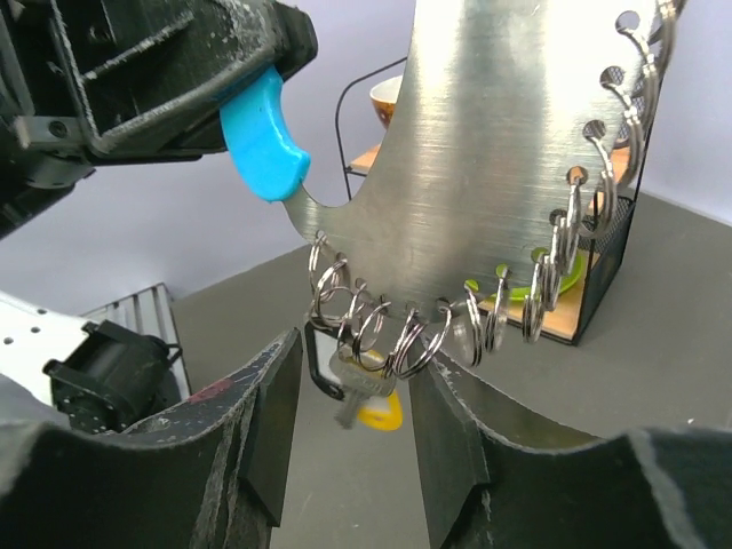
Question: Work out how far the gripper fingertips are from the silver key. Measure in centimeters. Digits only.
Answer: 1.7

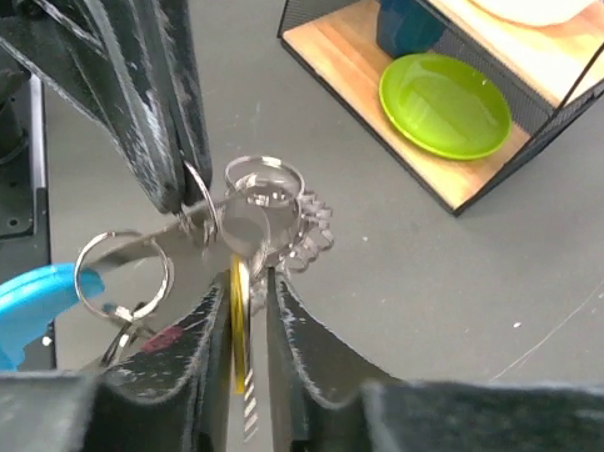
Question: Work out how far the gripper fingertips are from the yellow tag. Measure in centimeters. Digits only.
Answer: 1.8

